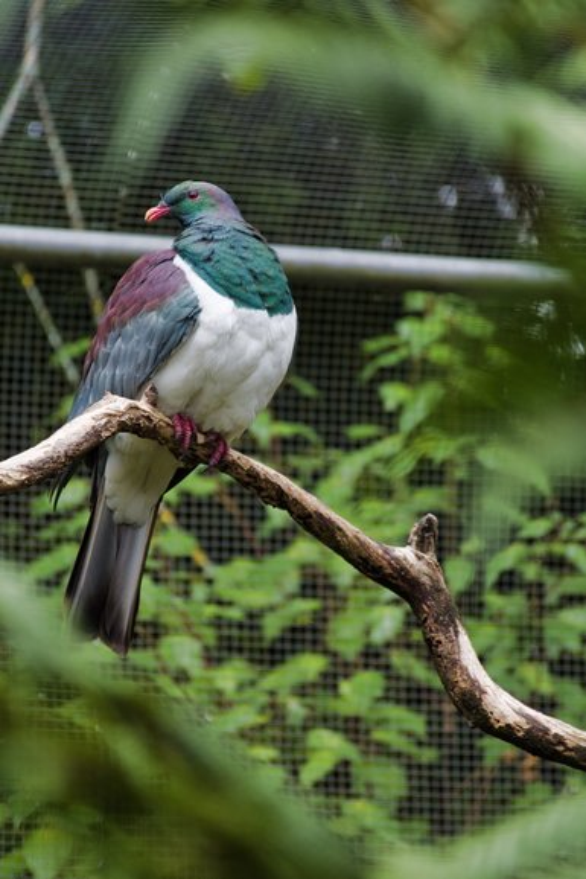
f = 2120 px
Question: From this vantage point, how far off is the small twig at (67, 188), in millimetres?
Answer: 2675

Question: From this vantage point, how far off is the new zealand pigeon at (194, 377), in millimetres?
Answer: 2030

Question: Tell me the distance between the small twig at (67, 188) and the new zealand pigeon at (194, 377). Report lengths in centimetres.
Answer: 72.0

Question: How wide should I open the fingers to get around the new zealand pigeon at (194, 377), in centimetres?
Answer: 17.4

